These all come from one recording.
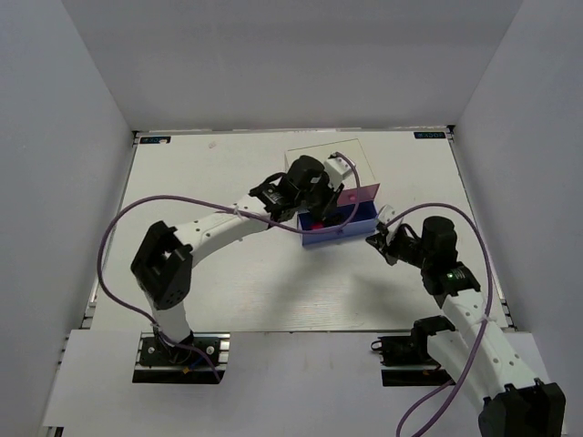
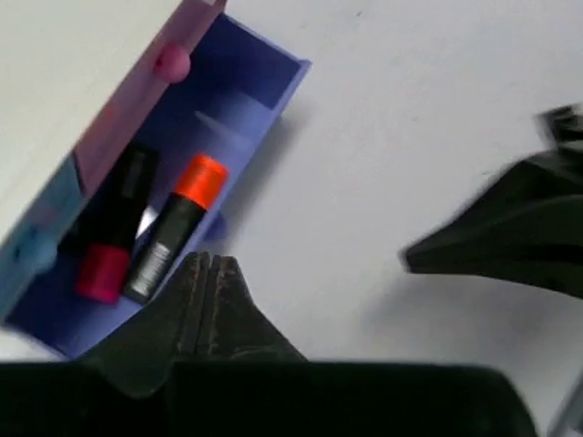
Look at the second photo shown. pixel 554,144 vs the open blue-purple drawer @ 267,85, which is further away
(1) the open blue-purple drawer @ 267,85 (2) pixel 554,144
1
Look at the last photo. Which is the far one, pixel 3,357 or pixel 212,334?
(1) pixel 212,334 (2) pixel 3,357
2
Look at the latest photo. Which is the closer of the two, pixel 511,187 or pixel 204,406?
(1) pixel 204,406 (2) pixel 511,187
1
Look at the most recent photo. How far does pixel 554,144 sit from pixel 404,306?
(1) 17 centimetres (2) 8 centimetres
1
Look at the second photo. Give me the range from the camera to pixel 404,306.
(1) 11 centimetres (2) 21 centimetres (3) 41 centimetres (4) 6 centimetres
3
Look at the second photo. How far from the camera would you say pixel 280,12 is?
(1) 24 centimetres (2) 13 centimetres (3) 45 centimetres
3
